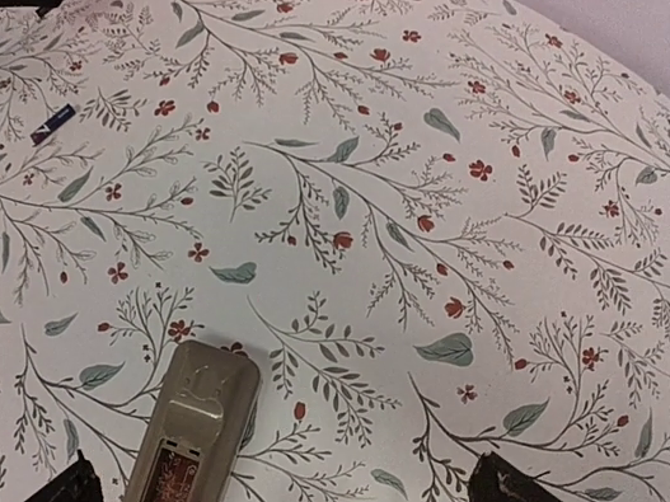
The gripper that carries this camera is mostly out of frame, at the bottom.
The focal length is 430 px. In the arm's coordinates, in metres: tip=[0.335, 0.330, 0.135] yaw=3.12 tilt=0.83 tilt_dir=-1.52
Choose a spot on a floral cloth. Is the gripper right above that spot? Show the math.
Floral cloth: pixel (360, 177)
Spot straight below the gripper: (306, 456)
Offset right in the picture ≈ 0.042 m
Offset up in the picture ≈ 0.167 m
Picture right, in the arm's axes = (cos(yaw), sin(yaw)) = (cos(3.12), sin(3.12)) = (-1.000, 0.022)
Picture up, in the arm's axes = (-sin(yaw), cos(yaw)) = (-0.022, -1.000)
Move = offset right × picture right + offset up × picture up = 0.042 × (-1.000, 0.022) + 0.167 × (-0.022, -1.000) = (-0.046, -0.166) m
Target = tip + move = (0.335, 0.330) + (-0.046, -0.166) = (0.289, 0.164) m
Distance to move = √((-0.046)² + (-0.166)²) = 0.172 m
Lined up (within 0.02 m)? 0.172 ≥ 0.02, so no
